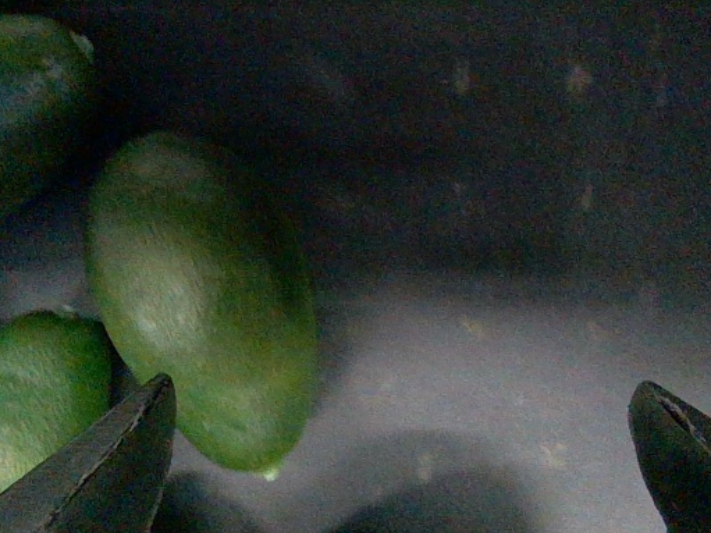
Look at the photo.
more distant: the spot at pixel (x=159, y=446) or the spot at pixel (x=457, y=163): the spot at pixel (x=457, y=163)
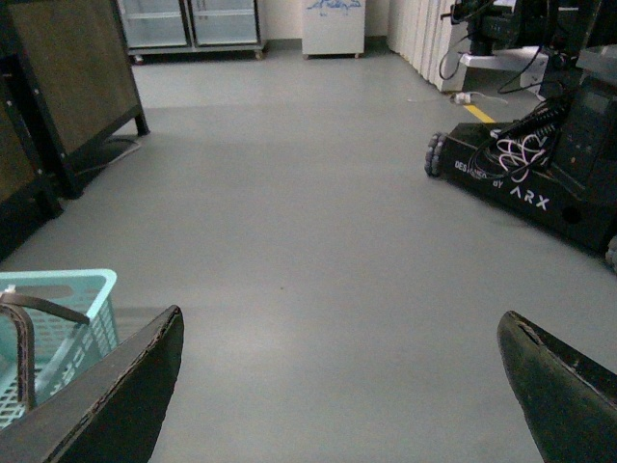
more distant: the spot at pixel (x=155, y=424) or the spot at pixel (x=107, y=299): the spot at pixel (x=107, y=299)
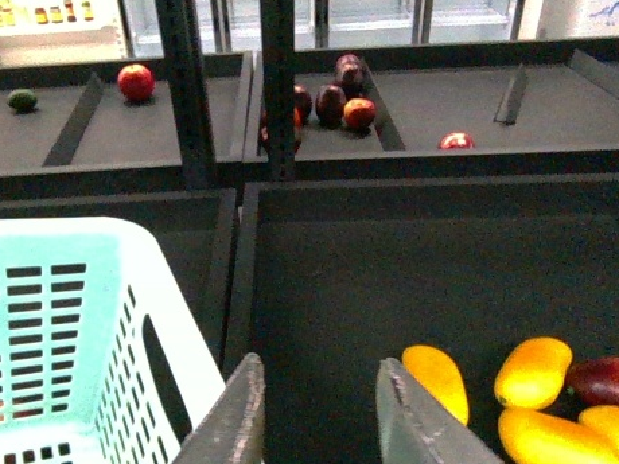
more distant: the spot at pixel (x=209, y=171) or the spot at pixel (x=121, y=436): the spot at pixel (x=209, y=171)
